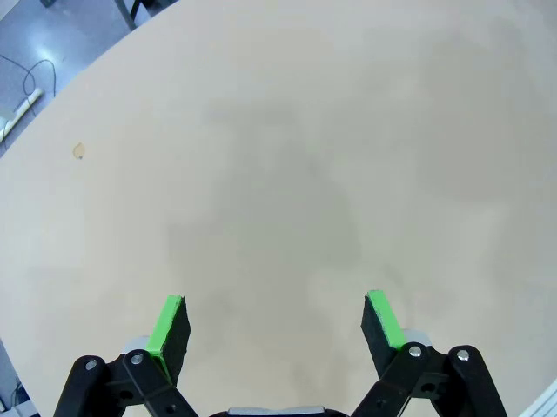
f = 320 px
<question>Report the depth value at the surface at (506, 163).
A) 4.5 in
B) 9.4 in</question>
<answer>B</answer>
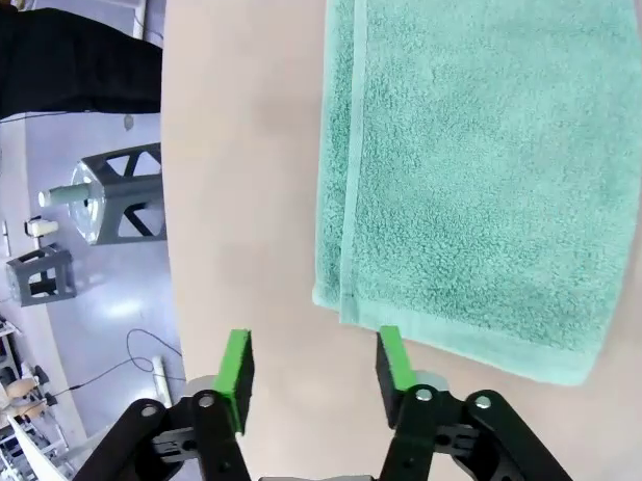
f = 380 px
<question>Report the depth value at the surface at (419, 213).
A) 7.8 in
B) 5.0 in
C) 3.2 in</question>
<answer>A</answer>
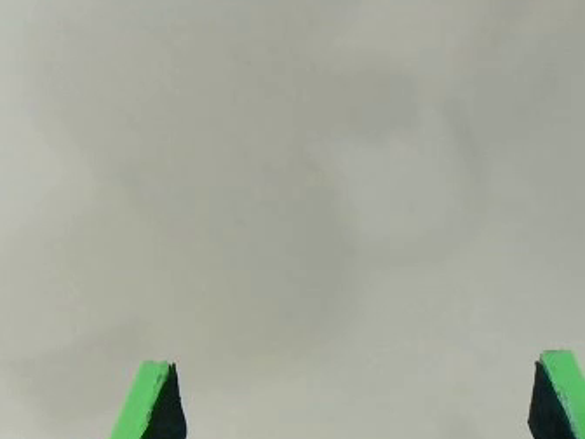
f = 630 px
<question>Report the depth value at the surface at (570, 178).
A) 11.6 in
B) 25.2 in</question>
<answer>A</answer>
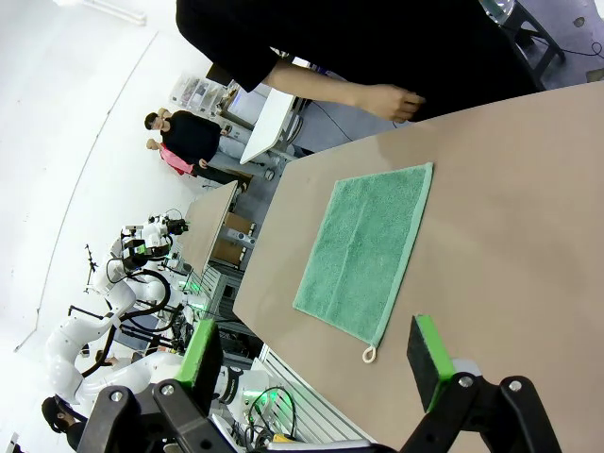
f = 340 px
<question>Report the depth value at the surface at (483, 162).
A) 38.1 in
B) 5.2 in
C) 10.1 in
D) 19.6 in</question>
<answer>D</answer>
